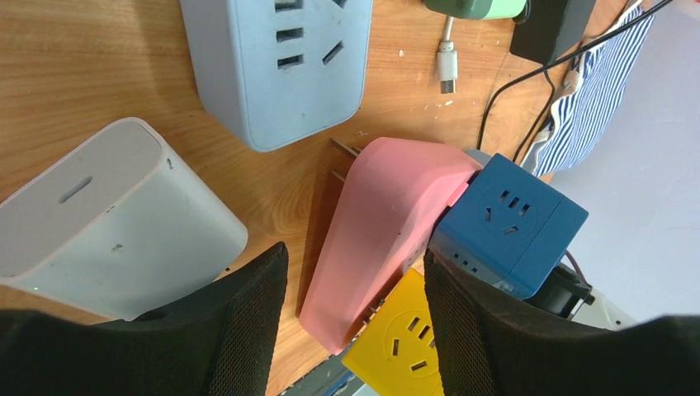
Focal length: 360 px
When the dark blue cube socket adapter located at (508, 227) is moved over to the white adapter block located at (122, 235), does it end up farther from the camera or closer to it?
closer
What should the robot do to move the pink wedge-shaped adapter located at (409, 175) to where the white adapter block located at (122, 235) is? Give the distances along the camera's left/right, up/down and forward/back. Measure in cm.
7.1 cm to the left, 1.7 cm down, 5.6 cm back
Left or right: which lateral move takes the gripper away from the dark blue cube socket adapter located at (508, 227)?
left
